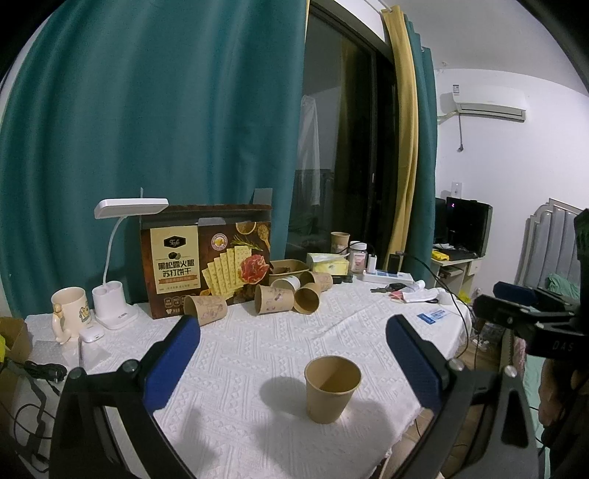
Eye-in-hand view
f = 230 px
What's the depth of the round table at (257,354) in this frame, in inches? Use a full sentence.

The camera sees the round table at (257,354) at a depth of 15.9 in.

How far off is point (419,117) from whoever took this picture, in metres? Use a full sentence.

The camera is separated from point (419,117) by 1.028 m.

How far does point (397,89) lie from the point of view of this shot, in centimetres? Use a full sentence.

Point (397,89) appears at a camera distance of 106.1 cm.

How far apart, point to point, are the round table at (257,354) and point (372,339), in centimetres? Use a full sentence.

In the real scene, the round table at (257,354) and point (372,339) are separated by 25.3 cm, point to point.

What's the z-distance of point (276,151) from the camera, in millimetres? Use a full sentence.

Point (276,151) is at a depth of 633 mm.

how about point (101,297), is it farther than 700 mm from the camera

No

